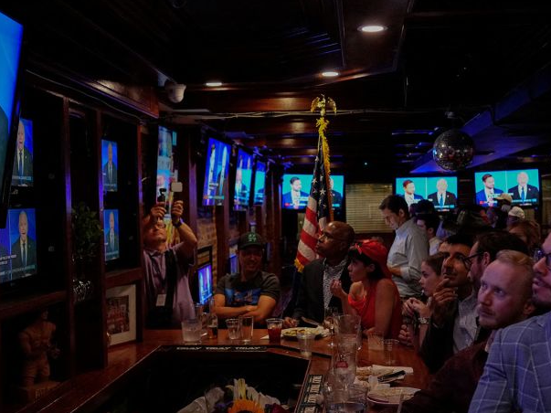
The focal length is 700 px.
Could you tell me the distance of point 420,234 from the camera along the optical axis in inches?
301

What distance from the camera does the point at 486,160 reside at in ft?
52.8

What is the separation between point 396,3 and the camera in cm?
450

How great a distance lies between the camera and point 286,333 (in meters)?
4.98

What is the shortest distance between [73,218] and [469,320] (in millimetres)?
2265

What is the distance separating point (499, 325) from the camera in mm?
2818

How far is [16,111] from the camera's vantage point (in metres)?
2.92

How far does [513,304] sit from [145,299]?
11.1 ft

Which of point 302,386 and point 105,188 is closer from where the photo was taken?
point 302,386

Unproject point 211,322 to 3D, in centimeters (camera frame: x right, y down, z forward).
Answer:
(-46, 84, 507)

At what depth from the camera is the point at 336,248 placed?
5.36 meters

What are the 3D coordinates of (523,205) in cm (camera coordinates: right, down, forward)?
(467, -2, 1311)

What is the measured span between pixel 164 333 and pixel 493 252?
2627mm

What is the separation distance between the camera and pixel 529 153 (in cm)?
1477

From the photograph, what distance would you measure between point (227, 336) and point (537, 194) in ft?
31.1

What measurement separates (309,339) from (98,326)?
135 centimetres

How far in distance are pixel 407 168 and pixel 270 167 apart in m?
8.05

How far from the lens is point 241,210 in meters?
11.4

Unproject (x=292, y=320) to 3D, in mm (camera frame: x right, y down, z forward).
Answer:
(136, 866, 5307)
